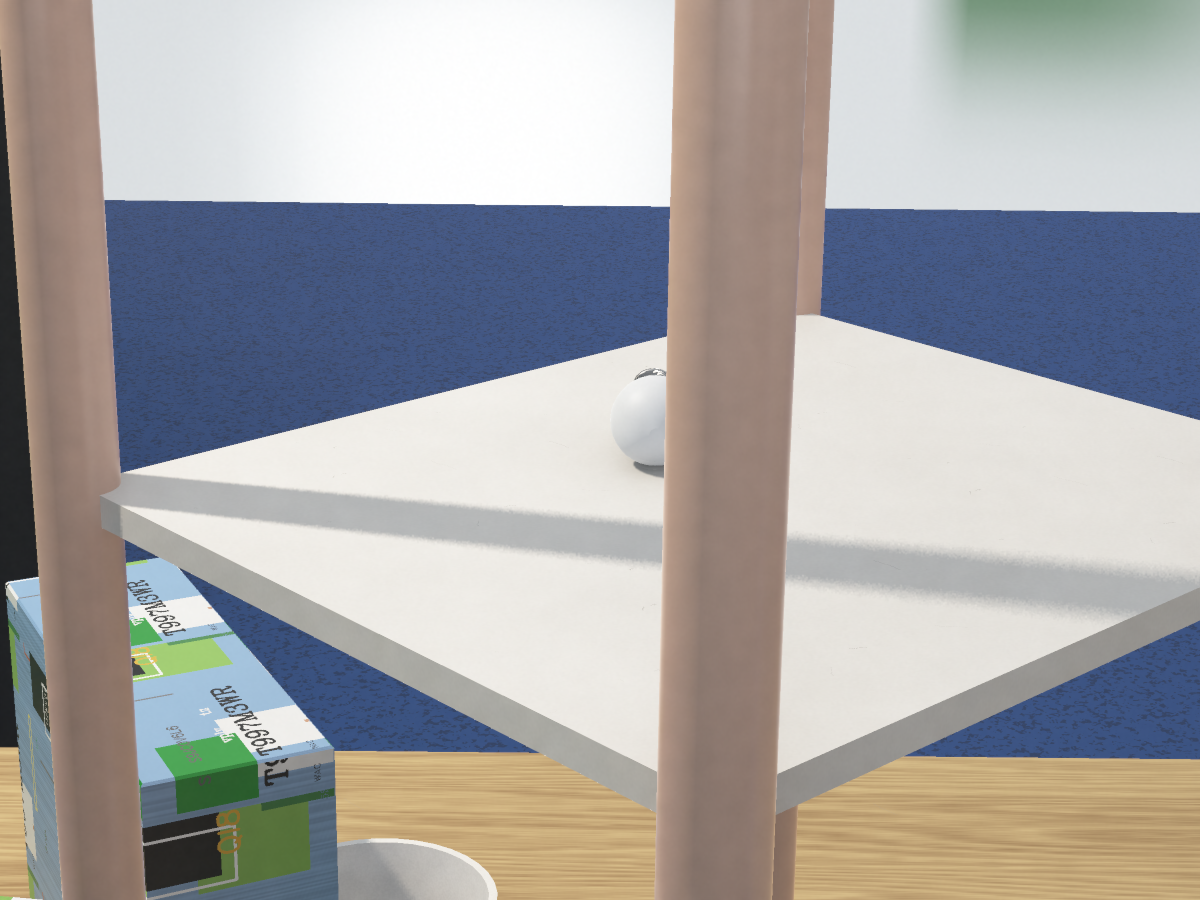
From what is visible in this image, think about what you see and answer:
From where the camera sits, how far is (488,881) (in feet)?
2.682

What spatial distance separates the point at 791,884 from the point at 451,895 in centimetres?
14.2

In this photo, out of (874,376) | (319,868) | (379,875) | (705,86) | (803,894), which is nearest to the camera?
(705,86)

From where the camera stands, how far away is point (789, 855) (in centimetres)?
75.8

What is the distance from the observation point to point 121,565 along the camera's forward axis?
54.8 cm

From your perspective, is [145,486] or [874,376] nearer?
[145,486]

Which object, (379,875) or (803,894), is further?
(803,894)

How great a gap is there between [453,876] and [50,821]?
152mm

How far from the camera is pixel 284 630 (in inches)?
111.23

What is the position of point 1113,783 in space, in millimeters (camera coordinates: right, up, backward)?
(252, -164, -1115)

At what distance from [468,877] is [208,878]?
18.5cm

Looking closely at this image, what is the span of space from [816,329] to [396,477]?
6.98 inches

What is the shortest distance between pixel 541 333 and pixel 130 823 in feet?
11.644

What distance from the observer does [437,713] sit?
2606 millimetres

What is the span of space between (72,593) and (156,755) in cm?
12.9

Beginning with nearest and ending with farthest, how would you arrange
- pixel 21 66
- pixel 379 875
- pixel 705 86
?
pixel 705 86 → pixel 21 66 → pixel 379 875

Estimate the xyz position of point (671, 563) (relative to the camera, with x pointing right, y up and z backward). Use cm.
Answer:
(1.2, -1.9, -37.5)

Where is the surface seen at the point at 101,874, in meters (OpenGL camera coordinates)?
(-0.124, -0.106, -0.566)

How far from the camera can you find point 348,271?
14.789ft

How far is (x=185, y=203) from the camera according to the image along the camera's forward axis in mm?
5059

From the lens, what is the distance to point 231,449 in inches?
22.40

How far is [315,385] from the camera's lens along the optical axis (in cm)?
379.0

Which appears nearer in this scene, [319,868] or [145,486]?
[145,486]
